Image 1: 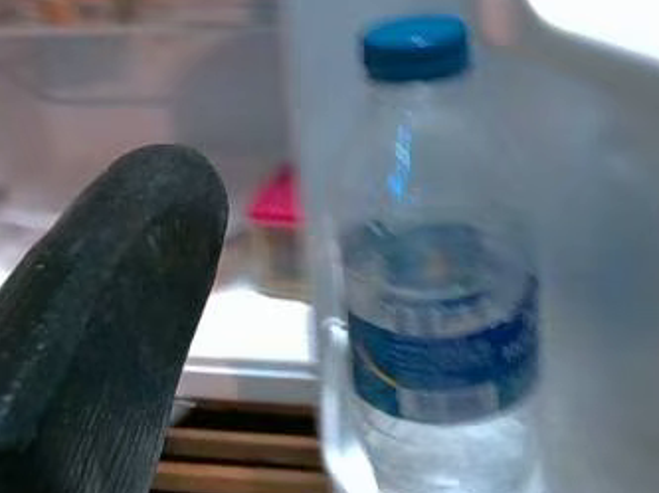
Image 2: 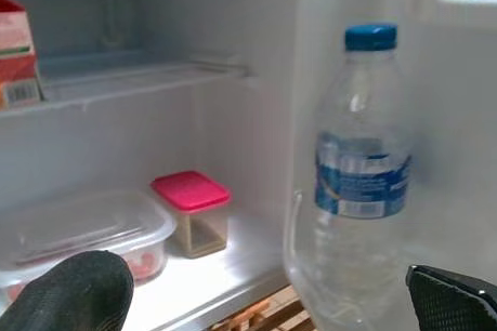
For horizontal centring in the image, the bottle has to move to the left.
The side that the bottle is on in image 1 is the right.
